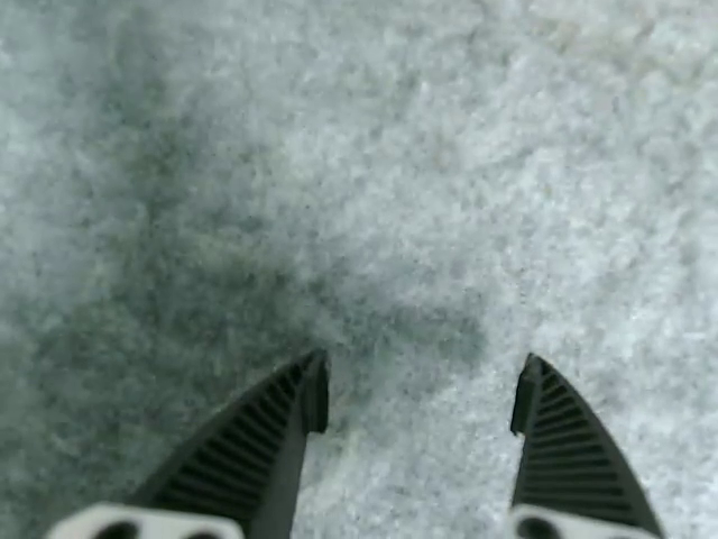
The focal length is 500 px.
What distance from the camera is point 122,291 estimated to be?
0.125 meters

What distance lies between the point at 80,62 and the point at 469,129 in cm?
10.6

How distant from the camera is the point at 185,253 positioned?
130mm

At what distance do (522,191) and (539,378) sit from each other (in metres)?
0.052

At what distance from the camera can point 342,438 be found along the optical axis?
0.130m

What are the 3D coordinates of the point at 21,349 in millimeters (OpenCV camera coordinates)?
(-87, 20, 125)

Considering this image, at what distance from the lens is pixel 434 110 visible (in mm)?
137

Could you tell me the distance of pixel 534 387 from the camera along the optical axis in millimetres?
111

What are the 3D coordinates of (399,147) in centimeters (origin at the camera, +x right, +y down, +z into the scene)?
(0.8, -3.3, 13.6)

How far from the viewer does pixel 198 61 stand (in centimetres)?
13.7

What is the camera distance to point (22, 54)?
0.134m

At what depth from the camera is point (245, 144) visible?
5.32 inches

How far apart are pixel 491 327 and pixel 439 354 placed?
1.6cm

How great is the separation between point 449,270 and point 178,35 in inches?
3.82

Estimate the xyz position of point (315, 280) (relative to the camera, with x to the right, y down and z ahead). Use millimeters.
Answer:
(-15, 3, 134)

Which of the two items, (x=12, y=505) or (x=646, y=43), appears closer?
(x=12, y=505)

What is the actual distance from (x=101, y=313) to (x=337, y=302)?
0.058 m

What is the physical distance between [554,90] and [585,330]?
66mm

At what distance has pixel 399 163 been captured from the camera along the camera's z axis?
5.35 inches
